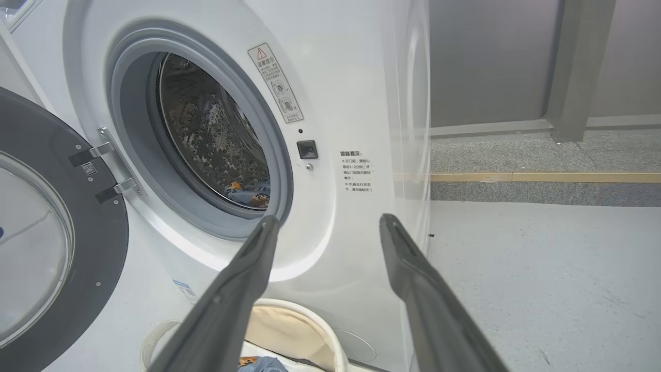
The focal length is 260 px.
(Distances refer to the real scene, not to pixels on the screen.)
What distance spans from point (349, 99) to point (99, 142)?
0.491 metres

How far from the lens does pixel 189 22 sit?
10.78 inches

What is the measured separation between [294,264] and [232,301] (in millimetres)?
375

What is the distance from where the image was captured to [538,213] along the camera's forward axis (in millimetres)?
795

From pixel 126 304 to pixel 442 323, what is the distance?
1.100m

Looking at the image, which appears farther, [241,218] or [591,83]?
[591,83]

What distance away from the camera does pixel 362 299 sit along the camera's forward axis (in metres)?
0.379

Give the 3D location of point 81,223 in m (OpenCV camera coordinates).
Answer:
(-0.423, 0.066, 0.423)

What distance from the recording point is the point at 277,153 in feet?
1.049

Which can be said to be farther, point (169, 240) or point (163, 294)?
point (163, 294)

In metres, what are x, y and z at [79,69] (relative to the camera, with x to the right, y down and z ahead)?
(-0.391, -0.183, 0.382)

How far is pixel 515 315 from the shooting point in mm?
549

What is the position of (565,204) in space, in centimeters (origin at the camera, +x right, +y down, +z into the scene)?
(77.8, 6.2, 79.6)

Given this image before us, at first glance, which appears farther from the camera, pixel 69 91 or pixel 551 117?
pixel 551 117

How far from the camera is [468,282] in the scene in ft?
2.105

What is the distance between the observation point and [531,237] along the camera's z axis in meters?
0.718

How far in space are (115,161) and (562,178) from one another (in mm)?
1171

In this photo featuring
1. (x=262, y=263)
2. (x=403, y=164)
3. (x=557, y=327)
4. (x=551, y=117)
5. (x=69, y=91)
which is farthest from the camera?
(x=551, y=117)

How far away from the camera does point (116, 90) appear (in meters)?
0.378

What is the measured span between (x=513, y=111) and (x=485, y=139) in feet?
0.473

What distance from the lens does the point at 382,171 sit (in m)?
0.260

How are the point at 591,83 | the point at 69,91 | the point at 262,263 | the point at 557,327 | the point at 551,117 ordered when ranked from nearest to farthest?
the point at 262,263, the point at 69,91, the point at 557,327, the point at 591,83, the point at 551,117

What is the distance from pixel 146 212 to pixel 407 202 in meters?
0.523
